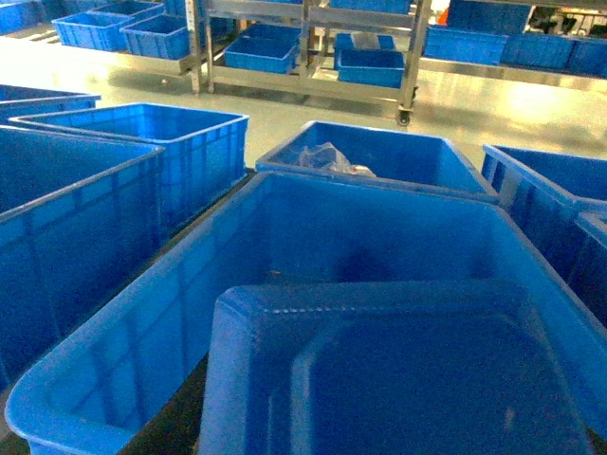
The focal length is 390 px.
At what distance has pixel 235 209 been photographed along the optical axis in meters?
0.402

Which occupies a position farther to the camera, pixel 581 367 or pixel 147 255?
pixel 147 255

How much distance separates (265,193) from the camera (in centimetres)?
51.2

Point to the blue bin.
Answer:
[313, 238]

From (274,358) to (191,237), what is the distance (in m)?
0.261

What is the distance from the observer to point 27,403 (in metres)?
0.165

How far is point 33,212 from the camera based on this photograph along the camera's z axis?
0.359 metres

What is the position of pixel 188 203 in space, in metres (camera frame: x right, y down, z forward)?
(-0.237, -0.064, 0.741)

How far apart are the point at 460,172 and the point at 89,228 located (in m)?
0.595

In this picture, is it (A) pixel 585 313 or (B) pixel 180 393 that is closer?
(B) pixel 180 393

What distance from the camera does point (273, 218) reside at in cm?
55.3

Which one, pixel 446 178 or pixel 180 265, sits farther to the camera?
pixel 446 178

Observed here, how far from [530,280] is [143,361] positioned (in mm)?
334

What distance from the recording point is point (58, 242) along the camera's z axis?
1.306 feet

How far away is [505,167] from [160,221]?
66.7 cm

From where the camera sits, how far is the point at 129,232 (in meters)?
0.533

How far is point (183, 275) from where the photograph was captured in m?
0.299

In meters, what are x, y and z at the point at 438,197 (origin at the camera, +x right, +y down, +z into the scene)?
(0.168, -0.051, 0.507)
